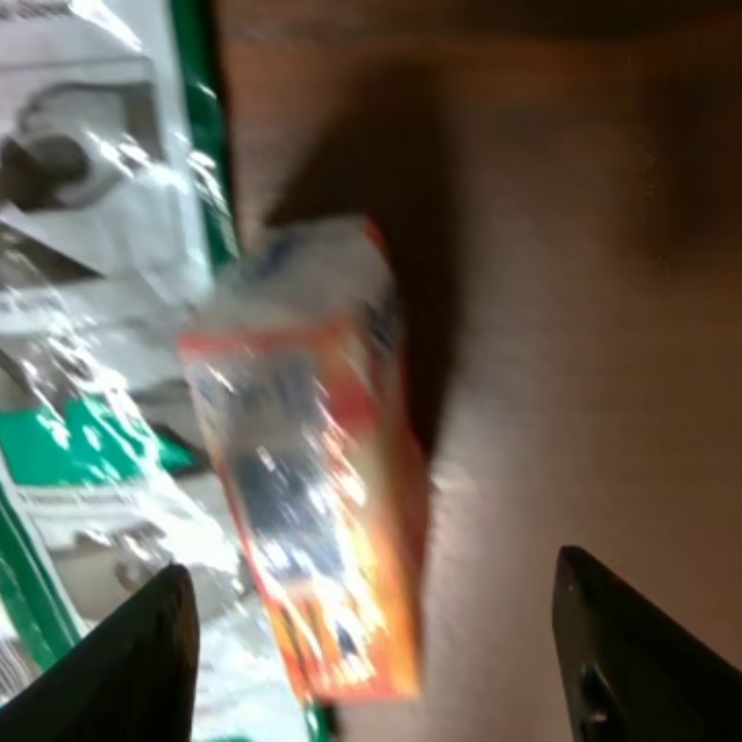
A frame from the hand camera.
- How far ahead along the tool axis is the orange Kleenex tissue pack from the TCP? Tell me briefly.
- Around 0.008m forward.
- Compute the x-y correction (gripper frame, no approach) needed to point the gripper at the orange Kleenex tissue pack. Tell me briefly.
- Shift 0.008m to the left and 0.039m up.
